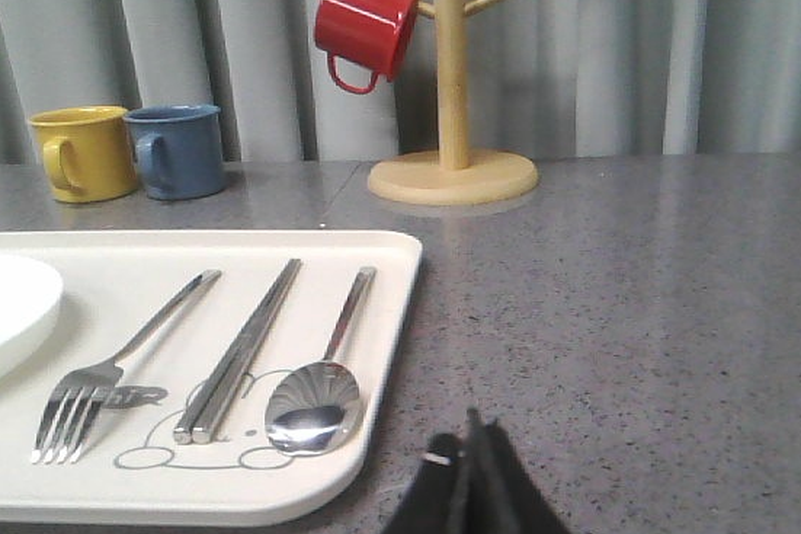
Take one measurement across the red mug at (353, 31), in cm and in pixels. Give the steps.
Actual span ≈ 7.2 cm
Opposite edges: (316, 19), (405, 49)
Apparent span = √((405 − 316)² + (49 − 19)²) = 94 px
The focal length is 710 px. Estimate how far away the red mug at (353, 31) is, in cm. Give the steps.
Depth = focal length × actual span / apparent span = 710 × 7.2 / 94 = 54.4 cm
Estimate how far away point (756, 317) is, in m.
0.368
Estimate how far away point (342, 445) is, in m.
0.275
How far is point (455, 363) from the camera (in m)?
0.335
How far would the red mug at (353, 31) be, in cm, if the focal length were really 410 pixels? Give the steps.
Depth = focal length × actual span / apparent span = 410 × 7.2 / 94 = 31.4 cm
